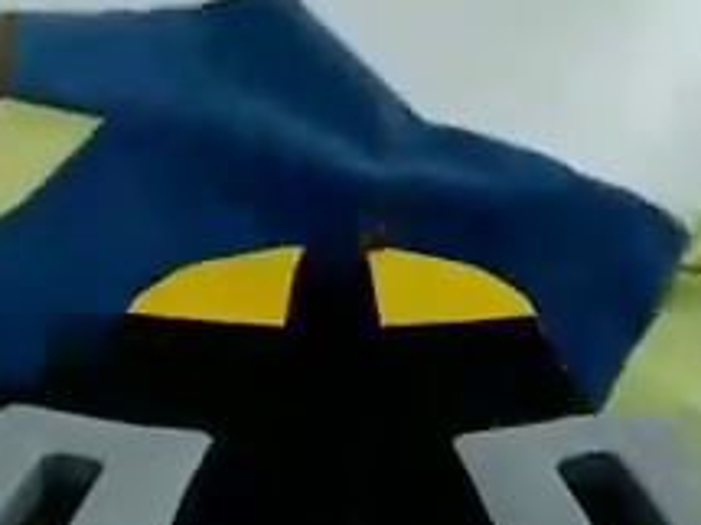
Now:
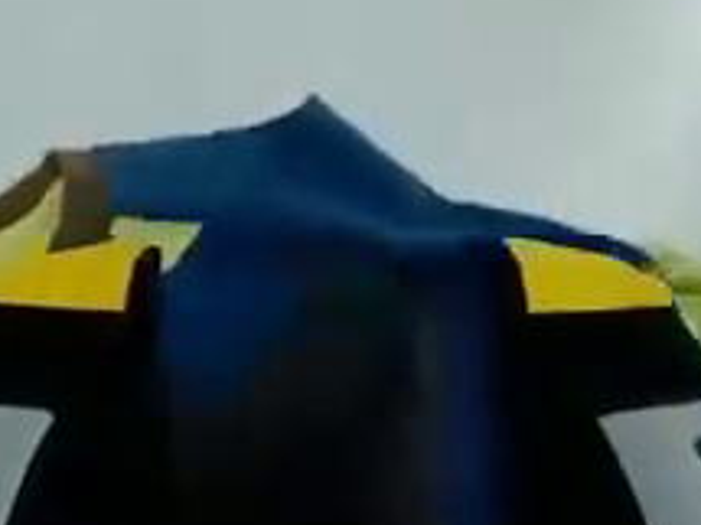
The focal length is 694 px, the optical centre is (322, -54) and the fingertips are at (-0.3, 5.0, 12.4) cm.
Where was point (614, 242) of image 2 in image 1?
[636, 199]
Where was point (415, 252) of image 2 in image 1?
[371, 176]
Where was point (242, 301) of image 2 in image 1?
[141, 227]
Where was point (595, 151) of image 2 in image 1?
[579, 92]
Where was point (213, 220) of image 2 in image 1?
[119, 115]
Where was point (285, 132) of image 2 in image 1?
[233, 16]
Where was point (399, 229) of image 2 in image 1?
[359, 155]
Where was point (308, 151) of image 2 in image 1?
[258, 43]
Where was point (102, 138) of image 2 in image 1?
[16, 7]
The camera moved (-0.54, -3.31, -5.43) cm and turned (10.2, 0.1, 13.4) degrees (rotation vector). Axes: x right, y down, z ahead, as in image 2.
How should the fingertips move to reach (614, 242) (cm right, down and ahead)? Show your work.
Same point in image 1: (636, 199)
Lens distortion: too large to triangulate
Estimated depth ≈ 19.9 cm
Right of the camera ≈ 9.6 cm
Down from the camera ≈ 9.8 cm
Offset = (right, down, depth) - fingertips = (9.6, 9.8, 19.9) - (-0.3, 5.0, 12.4) = (9.9, 4.8, 7.5) cm
Would the fingertips close on that exact spot? no
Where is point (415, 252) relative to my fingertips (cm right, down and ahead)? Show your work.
Same point in image 1: (371, 176)
Lens distortion: too large to triangulate
Estimated depth ≈ 20.4 cm
Right of the camera ≈ 3.0 cm
Down from the camera ≈ 9.7 cm
Offset = (right, down, depth) - fingertips = (3.0, 9.7, 20.4) - (-0.3, 5.0, 12.4) = (3.3, 4.7, 8.0) cm
Would the fingertips close on that exact spot? no
